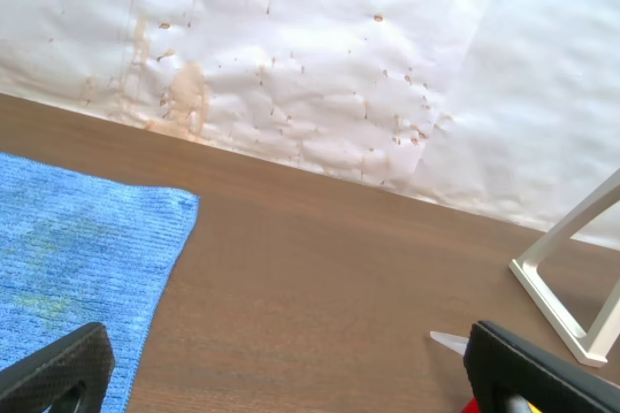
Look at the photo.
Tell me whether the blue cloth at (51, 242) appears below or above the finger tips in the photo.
Above.
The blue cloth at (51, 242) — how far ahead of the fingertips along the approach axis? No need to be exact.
20 cm.
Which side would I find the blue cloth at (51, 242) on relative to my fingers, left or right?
Left.
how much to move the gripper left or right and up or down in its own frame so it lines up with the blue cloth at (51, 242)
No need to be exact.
Left: 22 cm, down: 10 cm.
